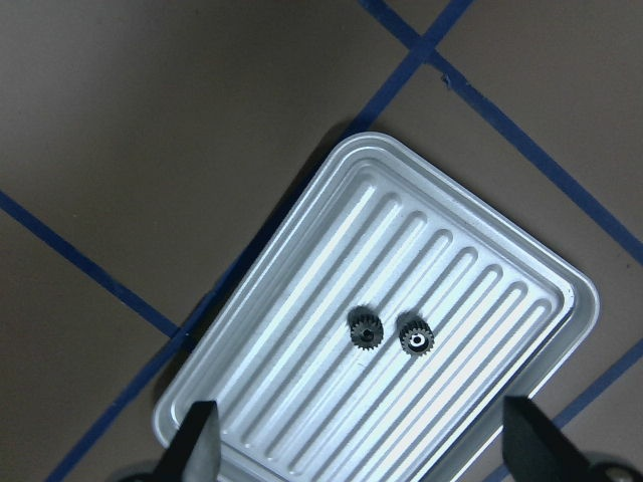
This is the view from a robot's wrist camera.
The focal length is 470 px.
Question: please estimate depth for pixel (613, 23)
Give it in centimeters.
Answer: around 26.6 cm

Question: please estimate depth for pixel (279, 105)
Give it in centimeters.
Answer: around 28.3 cm

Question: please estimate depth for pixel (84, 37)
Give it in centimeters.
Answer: around 27.8 cm

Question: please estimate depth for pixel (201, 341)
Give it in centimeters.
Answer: around 30.7 cm

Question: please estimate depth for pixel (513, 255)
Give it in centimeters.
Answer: around 29.7 cm

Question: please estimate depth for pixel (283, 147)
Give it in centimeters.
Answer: around 28.9 cm

